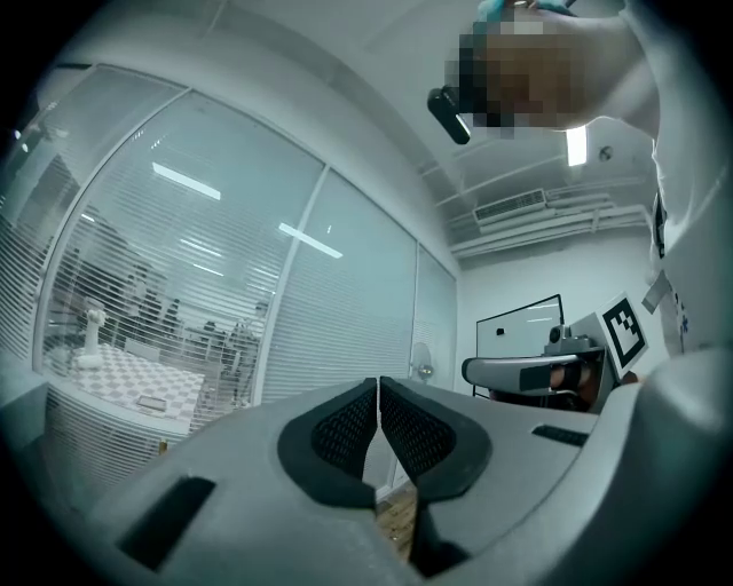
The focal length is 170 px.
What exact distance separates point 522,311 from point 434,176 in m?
1.998

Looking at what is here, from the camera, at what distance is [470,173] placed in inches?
71.78

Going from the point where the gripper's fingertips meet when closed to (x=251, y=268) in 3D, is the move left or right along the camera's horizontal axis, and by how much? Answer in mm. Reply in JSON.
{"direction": "left", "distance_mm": 552}

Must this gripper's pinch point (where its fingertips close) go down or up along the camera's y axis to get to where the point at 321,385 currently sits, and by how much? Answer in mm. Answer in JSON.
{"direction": "down", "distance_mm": 440}

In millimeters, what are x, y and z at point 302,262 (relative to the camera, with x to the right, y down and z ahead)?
(-363, -175, 884)

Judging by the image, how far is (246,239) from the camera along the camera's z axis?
68.4 centimetres

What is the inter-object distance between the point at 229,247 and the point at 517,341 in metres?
2.219

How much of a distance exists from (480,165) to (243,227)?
8.608ft

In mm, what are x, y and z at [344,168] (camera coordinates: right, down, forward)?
(-201, -967, 1141)

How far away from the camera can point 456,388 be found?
2.126 meters

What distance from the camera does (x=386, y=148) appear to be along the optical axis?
161.5 centimetres

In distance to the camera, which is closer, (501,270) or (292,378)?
(292,378)

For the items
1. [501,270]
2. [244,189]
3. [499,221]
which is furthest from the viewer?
[501,270]

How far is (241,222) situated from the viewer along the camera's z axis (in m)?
0.664

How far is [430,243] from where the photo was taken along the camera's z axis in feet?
6.468

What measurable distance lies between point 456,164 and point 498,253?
151.9 cm

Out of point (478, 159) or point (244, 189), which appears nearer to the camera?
point (244, 189)

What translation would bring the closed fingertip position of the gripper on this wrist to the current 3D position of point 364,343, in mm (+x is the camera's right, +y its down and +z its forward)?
(-46, 269, 1005)

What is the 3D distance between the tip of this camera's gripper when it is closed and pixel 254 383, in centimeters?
81.3

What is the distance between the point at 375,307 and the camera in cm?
122.5

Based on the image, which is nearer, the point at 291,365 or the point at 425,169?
the point at 291,365

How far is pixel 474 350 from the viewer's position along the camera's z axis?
218.6cm

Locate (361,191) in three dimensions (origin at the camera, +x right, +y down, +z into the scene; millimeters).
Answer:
(-73, -822, 1249)

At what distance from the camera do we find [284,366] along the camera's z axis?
2.464 feet

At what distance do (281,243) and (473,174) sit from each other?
2.482 meters

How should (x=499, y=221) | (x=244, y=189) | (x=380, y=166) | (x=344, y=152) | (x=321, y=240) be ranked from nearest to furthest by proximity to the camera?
(x=244, y=189) < (x=321, y=240) < (x=344, y=152) < (x=380, y=166) < (x=499, y=221)

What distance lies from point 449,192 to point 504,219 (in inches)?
33.82
